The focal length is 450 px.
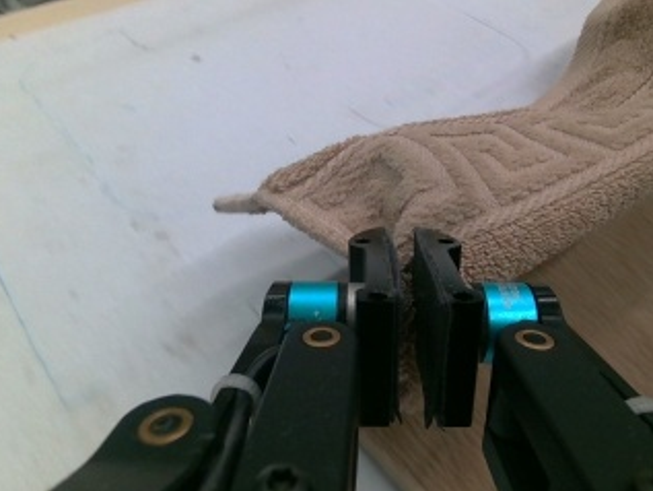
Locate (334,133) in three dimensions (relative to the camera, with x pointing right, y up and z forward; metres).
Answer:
(0.005, 0.062, 0.246)

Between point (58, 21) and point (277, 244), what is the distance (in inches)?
9.93

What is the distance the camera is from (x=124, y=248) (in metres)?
0.199

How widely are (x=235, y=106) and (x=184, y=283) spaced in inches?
4.73

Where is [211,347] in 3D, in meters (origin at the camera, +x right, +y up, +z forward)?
(-0.043, -0.038, 0.171)

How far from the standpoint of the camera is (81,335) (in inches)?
6.87

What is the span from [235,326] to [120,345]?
0.139 ft

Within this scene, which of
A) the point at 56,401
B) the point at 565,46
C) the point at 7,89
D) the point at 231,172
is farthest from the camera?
the point at 565,46

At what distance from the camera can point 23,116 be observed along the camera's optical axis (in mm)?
255

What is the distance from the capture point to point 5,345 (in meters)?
0.172

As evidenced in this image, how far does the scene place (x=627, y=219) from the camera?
0.206 metres

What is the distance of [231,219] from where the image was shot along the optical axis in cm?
20.9

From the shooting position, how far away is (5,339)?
17.4cm

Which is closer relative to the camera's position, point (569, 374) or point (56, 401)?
point (569, 374)

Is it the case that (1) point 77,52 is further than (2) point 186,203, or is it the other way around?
(1) point 77,52

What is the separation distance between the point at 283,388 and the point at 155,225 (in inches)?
6.49

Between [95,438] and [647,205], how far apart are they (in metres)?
0.257

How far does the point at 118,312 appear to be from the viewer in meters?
0.180

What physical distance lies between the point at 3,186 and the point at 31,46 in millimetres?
130

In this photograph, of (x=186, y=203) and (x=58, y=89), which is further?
(x=58, y=89)

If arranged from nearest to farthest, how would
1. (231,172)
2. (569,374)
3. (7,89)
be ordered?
(569,374) → (231,172) → (7,89)

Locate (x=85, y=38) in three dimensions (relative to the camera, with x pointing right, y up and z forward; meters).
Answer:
(-0.158, 0.137, 0.304)

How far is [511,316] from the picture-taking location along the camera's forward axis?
8.0 centimetres
